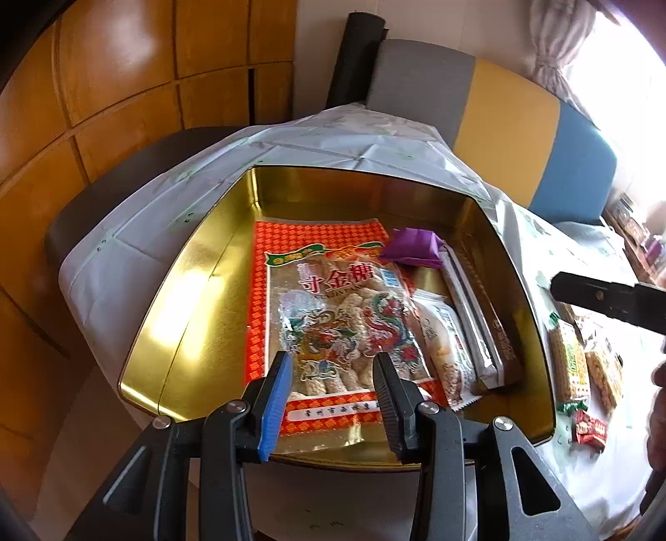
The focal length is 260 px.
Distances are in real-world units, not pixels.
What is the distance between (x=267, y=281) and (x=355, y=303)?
0.257ft

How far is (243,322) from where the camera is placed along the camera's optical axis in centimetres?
19.7

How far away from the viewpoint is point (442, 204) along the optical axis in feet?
0.917

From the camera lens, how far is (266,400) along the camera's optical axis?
0.080m

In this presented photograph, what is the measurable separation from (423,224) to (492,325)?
0.161 metres

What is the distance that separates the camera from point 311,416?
142 millimetres

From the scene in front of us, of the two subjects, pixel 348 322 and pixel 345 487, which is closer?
pixel 345 487

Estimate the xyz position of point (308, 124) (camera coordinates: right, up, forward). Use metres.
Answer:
(-0.058, 0.432, 0.562)

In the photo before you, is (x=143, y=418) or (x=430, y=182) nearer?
(x=143, y=418)

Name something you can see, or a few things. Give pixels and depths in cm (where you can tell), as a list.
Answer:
- purple packet (412, 250): 22.0 cm
- large orange-red candy bag (333, 300): 20.4 cm
- red candy (591, 429)
- white packet (446, 337): 16.5 cm
- open gold tin (187, 291): 18.6 cm

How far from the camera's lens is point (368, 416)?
14.2cm

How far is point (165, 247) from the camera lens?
25.0 cm

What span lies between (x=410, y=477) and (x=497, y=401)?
0.091 m

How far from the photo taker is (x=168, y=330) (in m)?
0.163

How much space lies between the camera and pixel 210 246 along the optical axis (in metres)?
0.214

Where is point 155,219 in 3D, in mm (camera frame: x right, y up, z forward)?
(-242, 97, 282)

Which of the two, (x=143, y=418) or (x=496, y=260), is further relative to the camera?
(x=496, y=260)

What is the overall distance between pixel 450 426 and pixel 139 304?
0.265 metres
